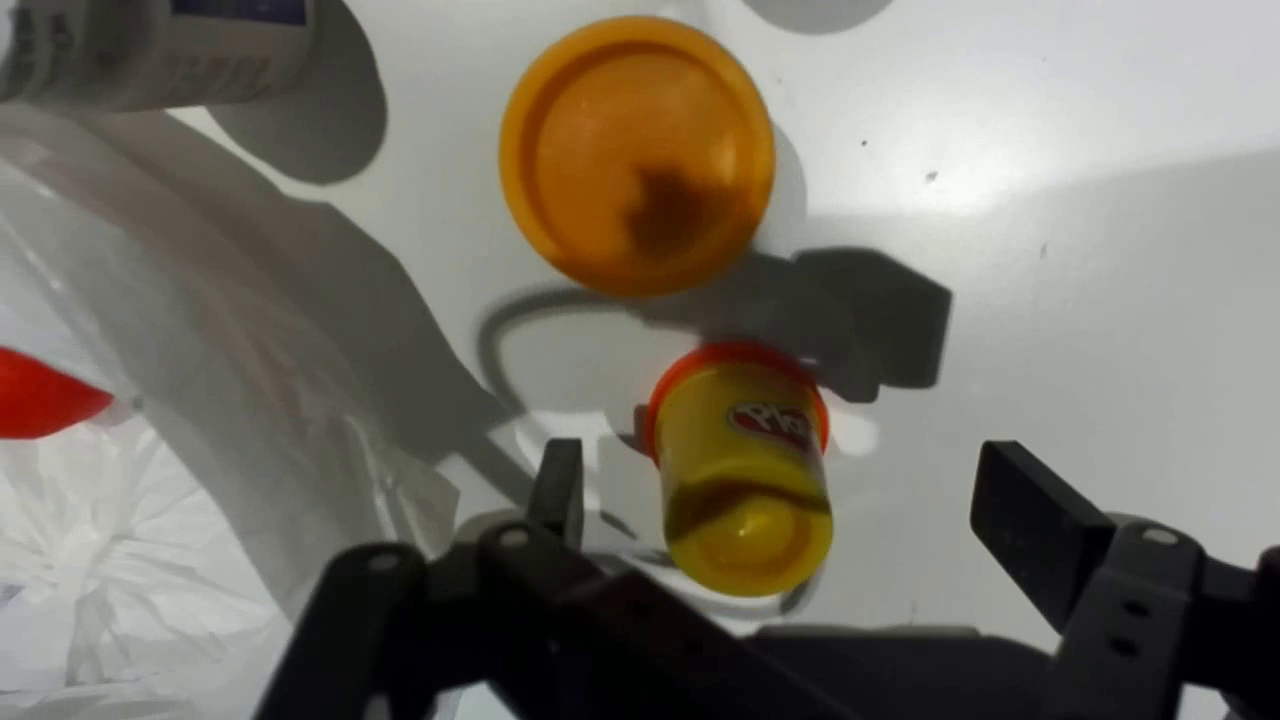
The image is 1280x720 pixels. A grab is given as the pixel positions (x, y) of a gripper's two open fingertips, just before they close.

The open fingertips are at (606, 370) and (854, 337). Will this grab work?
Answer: No

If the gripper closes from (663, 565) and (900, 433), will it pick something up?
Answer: Yes

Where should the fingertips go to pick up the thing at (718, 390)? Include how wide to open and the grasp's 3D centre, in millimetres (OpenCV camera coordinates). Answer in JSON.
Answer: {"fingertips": [[625, 473], [859, 451]], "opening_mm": 61, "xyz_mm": [25, 26, 191]}

